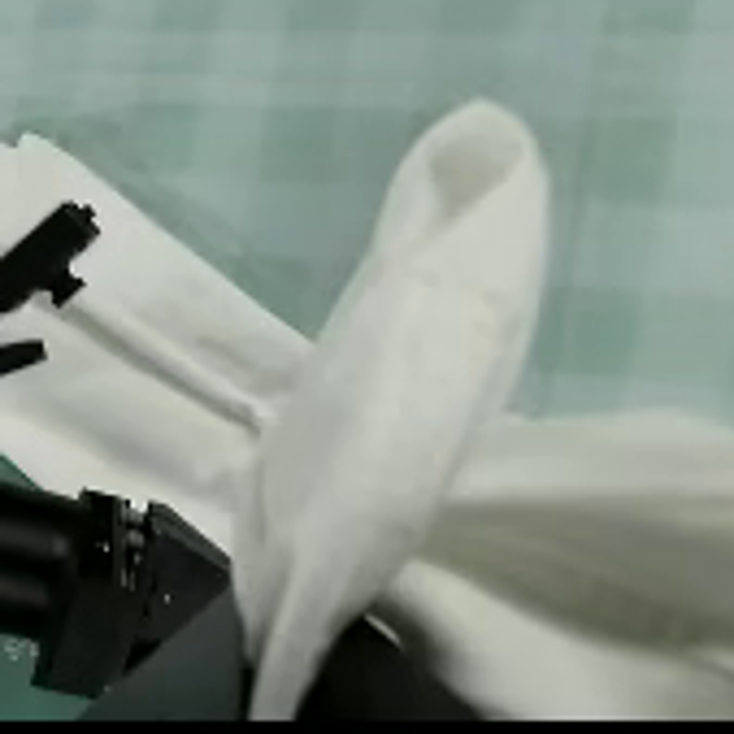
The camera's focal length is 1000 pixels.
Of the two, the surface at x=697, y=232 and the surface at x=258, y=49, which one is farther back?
the surface at x=258, y=49
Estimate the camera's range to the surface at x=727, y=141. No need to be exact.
45 cm
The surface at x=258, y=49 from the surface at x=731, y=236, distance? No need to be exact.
25 cm
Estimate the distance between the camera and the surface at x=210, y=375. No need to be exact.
50 cm
